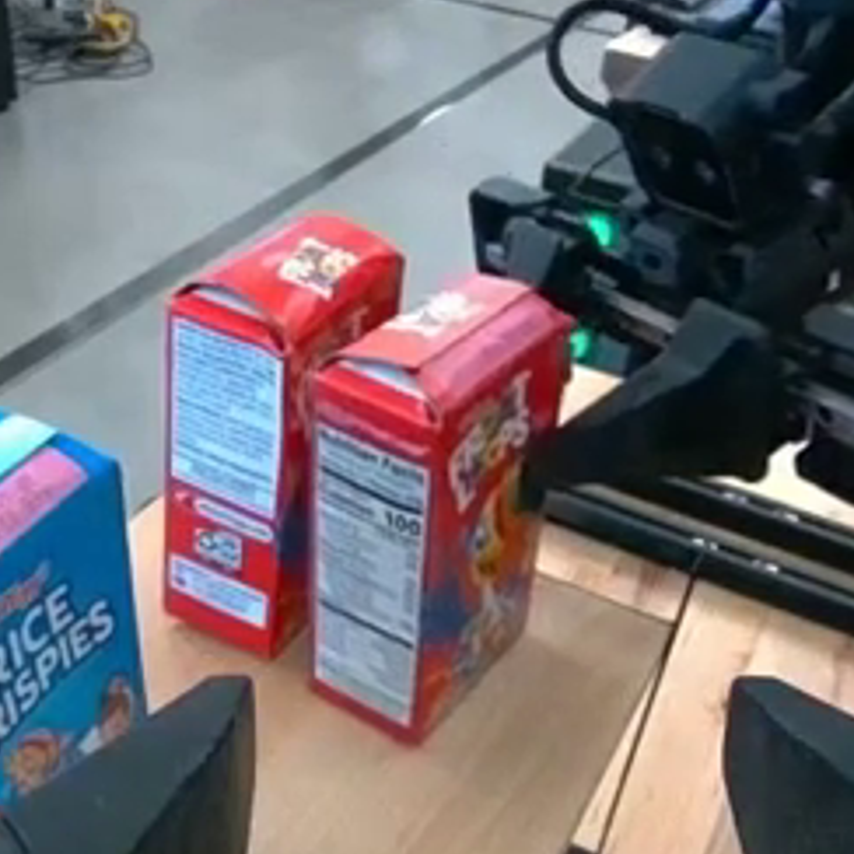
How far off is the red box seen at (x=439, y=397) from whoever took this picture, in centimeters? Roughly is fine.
28 centimeters
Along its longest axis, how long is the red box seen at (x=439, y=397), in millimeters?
135 millimeters
